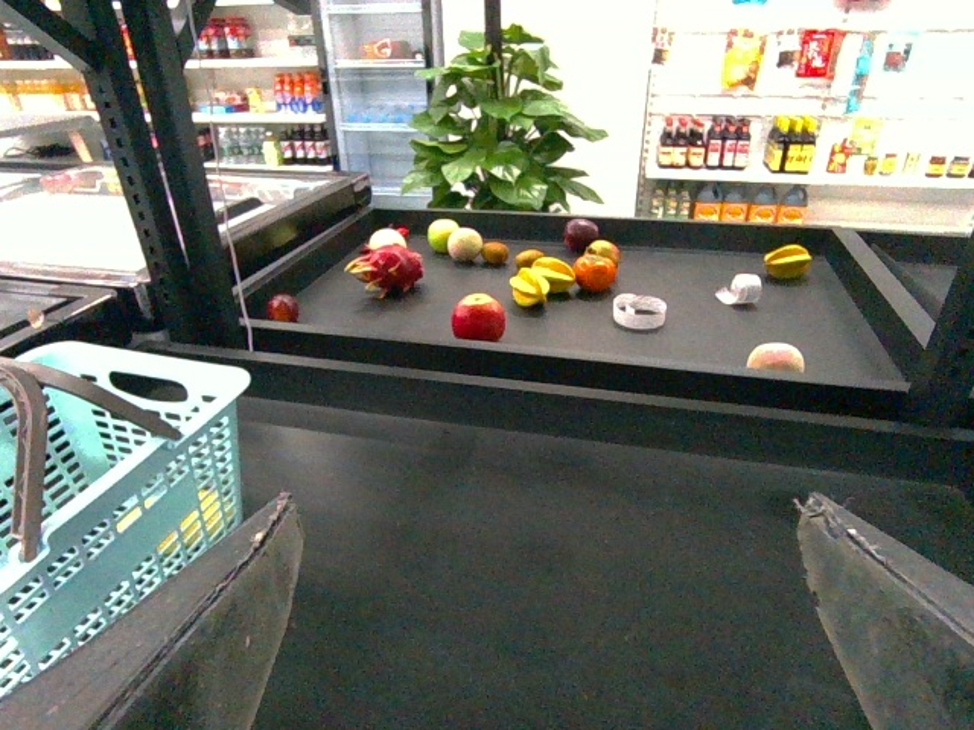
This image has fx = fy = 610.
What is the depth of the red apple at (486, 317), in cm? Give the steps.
True span ~ 9.5 cm
Opposite edges: (452, 314), (505, 319)
Span in the image = sqrt((505 - 452)**2 + (319 - 314)**2) = 53 px
Depth = focal length * true span / span in the image = 610 * 9.5 / 53 = 109.3 cm
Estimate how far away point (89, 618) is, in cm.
46.0
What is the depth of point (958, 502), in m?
0.696
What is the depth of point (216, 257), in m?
0.960
